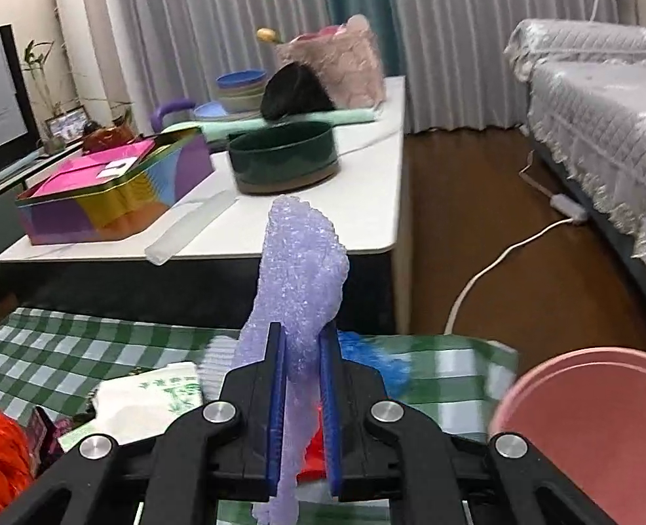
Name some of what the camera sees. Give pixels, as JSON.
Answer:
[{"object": "pink bin", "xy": [623, 438]}]

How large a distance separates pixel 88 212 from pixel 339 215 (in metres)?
0.308

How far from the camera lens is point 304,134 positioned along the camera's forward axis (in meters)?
0.547

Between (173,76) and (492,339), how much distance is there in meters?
2.241

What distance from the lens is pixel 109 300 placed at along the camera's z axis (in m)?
0.454

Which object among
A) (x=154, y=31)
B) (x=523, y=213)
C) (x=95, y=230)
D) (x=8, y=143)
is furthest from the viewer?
(x=154, y=31)

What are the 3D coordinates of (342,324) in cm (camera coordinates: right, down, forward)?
(1.9, 6.0, 39.2)

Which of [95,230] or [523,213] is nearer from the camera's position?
[95,230]

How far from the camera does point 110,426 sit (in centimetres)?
25.8

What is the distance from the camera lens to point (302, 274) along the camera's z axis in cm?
12.7

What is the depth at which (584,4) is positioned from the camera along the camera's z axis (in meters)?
1.461

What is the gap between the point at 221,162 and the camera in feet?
2.206

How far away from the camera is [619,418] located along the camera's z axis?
13.55 inches

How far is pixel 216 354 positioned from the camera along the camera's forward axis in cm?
32.6

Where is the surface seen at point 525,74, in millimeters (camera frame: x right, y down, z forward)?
(816, -727, 1324)

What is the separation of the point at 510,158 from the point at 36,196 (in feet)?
5.633

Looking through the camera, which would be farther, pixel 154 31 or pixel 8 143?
pixel 154 31

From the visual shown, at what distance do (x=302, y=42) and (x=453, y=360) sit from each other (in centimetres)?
73.3
